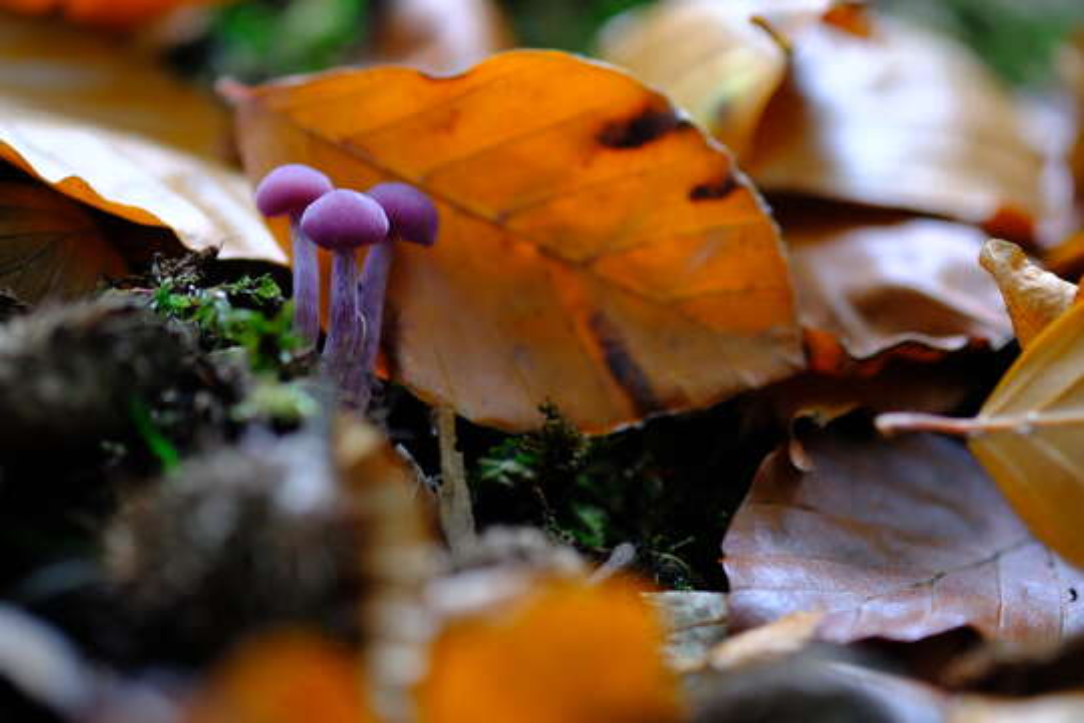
The mushroom cluster at (x=342, y=242) length?
a: 3.0 cm
b: 1.6 cm
c: 0.5 cm
d: 0.9 cm
a
Tell me the width of the thin stick at (x=452, y=487) in the real world.
0.4 cm.
how long the orange beech leaf at (x=549, y=235) is?
a: 2.1 cm
b: 8.5 cm
c: 17.3 cm
d: 4.2 cm
b
What gripper opening do I need for the small mushroom at (x=380, y=260)?
0.9 cm.
I'd like to know the width of the orange beech leaf at (x=549, y=235).
a: 1.2 cm
b: 2.5 cm
c: 5.1 cm
c
What length does the mushroom stem at (x=372, y=318) have?
2.2 cm.
Give the true size of the small mushroom at (x=380, y=260) along its longest axis.
a: 19.3 cm
b: 2.9 cm
c: 10.2 cm
d: 5.4 cm
b
